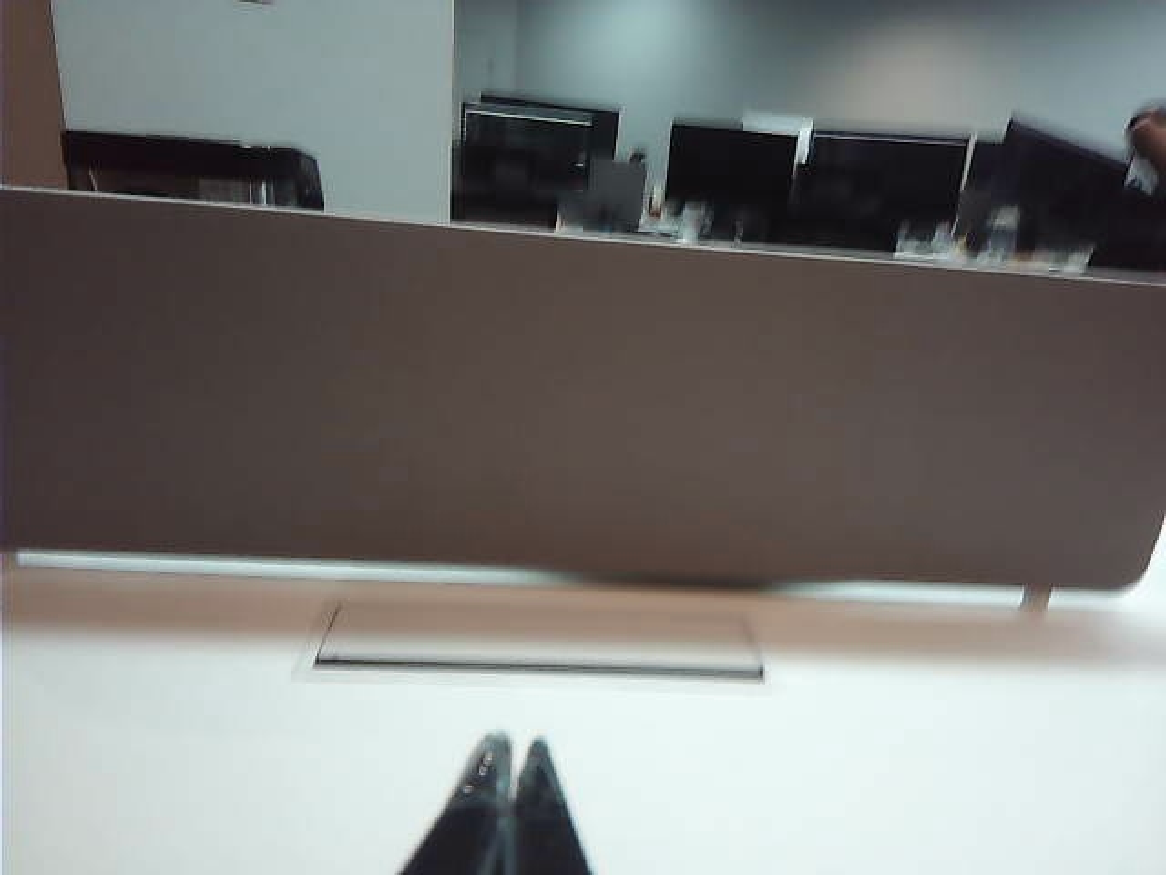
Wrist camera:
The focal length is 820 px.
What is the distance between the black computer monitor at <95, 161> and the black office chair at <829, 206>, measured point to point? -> The distance is about 221.1 centimeters.
